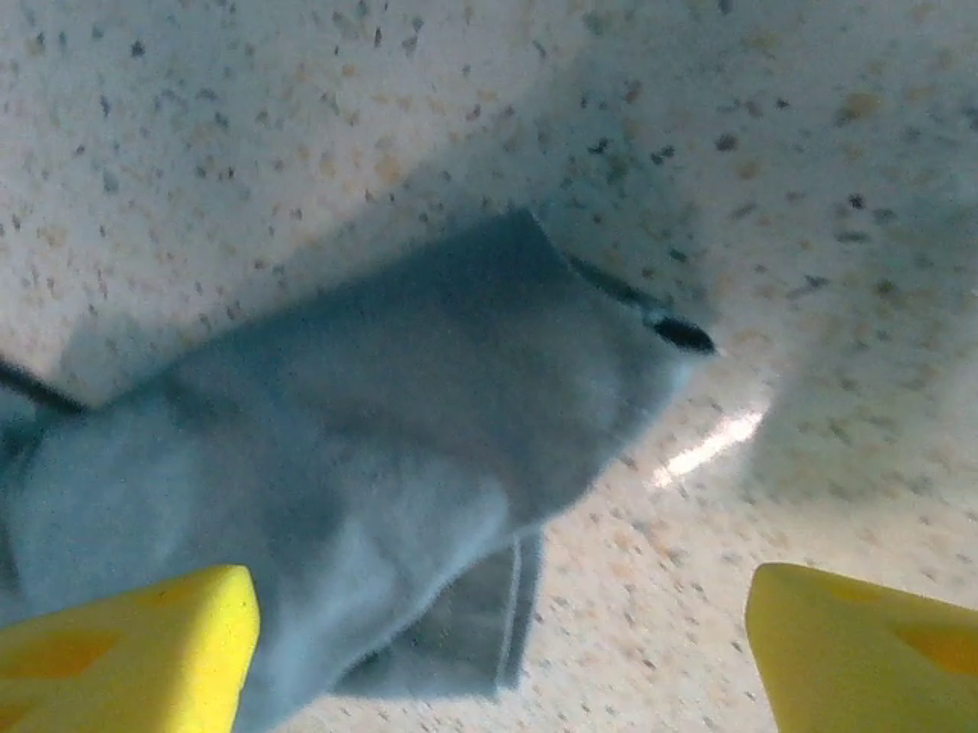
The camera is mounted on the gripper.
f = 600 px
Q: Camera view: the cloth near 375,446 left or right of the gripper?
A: left
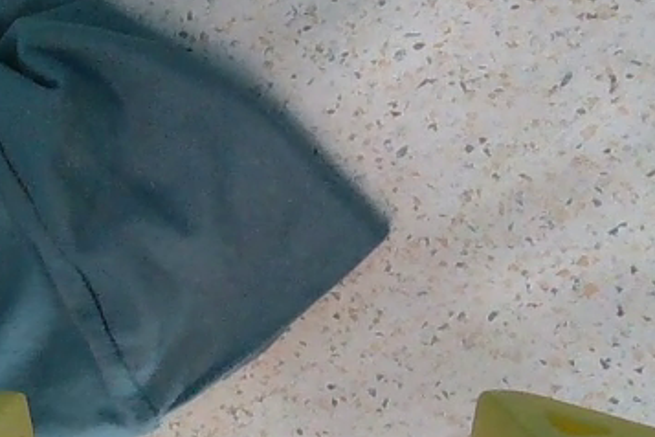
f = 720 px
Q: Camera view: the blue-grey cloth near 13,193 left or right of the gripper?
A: left
